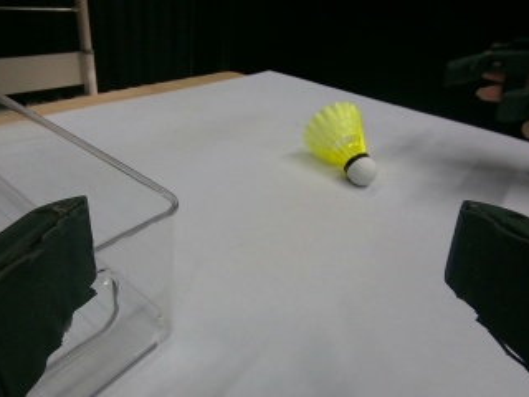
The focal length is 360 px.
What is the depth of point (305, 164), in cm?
37.3
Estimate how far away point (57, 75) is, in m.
1.182
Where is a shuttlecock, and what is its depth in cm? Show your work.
Pixel: (334, 136)
Edge pixels: (326, 107), (347, 176)
Size in pixels = √((347 − 326)² + (176 − 107)²) = 72 px
Real size ≈ 7.4 cm
Depth = focal length × real size ÷ size in pixels = 360 × 7.4 ÷ 72 = 37.0 cm
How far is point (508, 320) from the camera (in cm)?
7.2
